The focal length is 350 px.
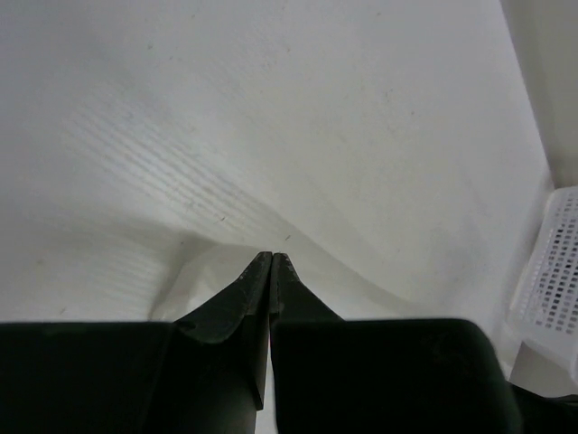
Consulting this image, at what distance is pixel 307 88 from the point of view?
238mm

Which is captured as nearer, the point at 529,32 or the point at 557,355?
the point at 529,32

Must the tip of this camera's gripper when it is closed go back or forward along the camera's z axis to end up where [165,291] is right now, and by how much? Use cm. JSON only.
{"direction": "forward", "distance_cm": 4.9}

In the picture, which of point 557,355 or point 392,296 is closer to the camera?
point 392,296

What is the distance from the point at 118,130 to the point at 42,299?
86 millimetres

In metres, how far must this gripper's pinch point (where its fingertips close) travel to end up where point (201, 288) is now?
0.081

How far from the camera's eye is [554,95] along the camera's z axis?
513 millimetres

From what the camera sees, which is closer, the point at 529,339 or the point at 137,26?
the point at 137,26

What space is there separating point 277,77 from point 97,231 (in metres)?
0.139

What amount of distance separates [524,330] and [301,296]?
0.664 m

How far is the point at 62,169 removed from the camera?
0.515 feet

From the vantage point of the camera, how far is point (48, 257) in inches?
6.27

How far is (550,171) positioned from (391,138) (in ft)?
1.704

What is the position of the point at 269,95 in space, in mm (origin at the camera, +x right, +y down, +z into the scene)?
(-8, -79, 220)

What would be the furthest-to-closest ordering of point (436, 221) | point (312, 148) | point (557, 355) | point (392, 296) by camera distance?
point (557, 355) → point (436, 221) → point (392, 296) → point (312, 148)

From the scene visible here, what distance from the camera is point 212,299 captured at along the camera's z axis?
94mm

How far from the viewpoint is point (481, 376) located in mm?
31

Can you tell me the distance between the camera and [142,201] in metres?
0.182

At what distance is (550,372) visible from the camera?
707mm

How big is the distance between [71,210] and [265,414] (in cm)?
13.7

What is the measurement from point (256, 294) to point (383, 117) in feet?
0.802

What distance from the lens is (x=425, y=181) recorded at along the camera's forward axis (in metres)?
0.358

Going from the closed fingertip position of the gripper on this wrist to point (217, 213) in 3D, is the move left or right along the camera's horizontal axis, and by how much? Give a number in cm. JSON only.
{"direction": "left", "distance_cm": 3.4}

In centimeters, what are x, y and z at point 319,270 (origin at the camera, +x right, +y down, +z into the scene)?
(2.9, 3.8, 27.8)

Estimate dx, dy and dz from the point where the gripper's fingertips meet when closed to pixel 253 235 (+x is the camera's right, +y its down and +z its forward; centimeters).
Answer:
(-1.4, -0.8, 8.1)

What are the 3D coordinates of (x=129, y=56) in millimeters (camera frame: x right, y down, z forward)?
(-73, -79, 166)

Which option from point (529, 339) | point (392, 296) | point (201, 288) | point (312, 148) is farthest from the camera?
point (529, 339)
